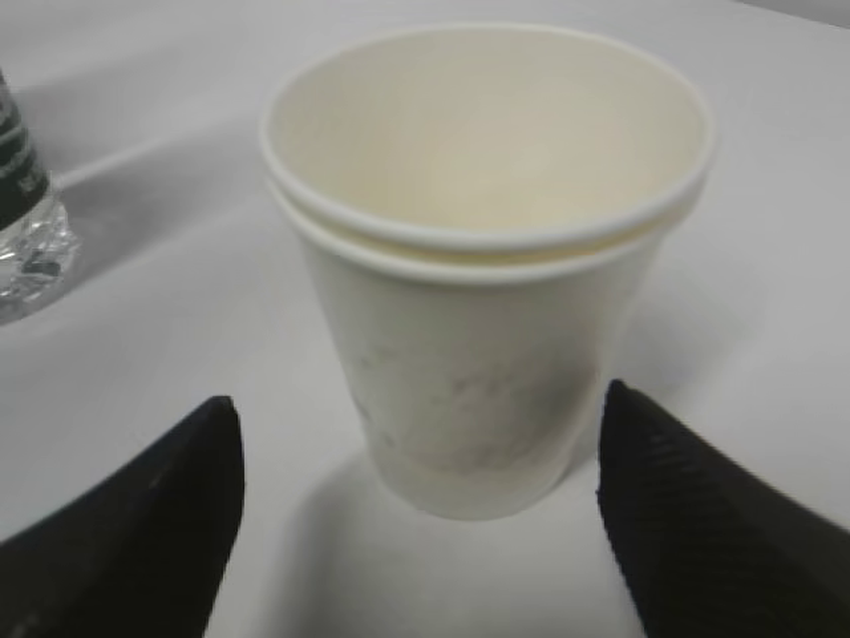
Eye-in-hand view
### From the TCP, which is closer: the bottle or the cup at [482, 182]?
the cup

